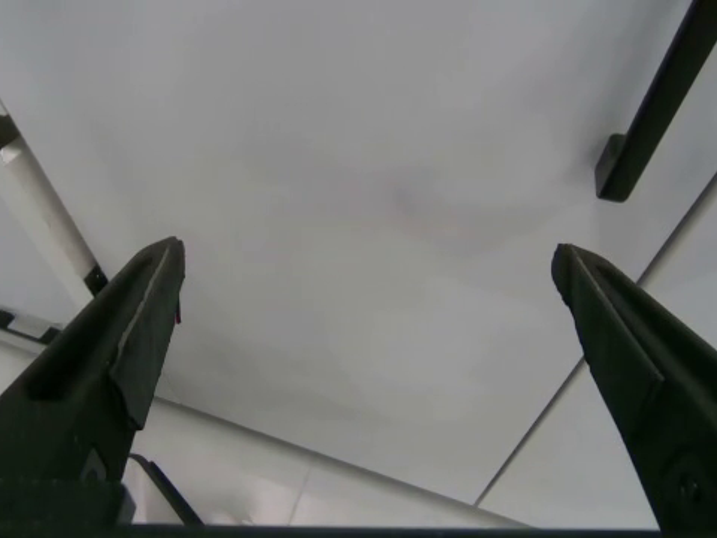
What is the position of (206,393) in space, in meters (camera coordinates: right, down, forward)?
(-0.188, 0.155, 0.598)

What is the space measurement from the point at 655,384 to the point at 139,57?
284 millimetres

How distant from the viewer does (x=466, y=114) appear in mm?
231

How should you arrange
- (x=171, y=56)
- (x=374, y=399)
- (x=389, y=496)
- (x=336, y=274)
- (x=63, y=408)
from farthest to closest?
(x=389, y=496), (x=374, y=399), (x=336, y=274), (x=171, y=56), (x=63, y=408)

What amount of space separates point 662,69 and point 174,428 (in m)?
0.692

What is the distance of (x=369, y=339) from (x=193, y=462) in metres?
0.399

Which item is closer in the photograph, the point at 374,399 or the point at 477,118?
the point at 477,118

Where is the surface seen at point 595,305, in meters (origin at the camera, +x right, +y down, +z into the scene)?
(0.051, 0.008, 0.108)

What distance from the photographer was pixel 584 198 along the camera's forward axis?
24.6 cm

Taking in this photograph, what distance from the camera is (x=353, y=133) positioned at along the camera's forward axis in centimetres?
25.7

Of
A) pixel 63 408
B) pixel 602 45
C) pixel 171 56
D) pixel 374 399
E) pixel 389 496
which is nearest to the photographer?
pixel 63 408

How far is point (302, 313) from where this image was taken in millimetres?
398

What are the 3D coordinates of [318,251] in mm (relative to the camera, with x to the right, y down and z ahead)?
(-28, -12, 336)

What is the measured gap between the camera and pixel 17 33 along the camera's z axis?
280 millimetres

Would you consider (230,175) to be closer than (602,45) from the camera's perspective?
No

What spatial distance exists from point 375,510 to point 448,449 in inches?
7.16

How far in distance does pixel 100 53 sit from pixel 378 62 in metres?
0.166

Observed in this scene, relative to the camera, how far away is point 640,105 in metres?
0.205

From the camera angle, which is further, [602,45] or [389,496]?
[389,496]

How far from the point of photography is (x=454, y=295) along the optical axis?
12.85 inches

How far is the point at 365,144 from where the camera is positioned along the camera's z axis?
0.260m

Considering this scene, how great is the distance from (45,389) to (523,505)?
56.6cm

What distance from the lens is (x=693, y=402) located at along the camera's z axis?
7.7cm
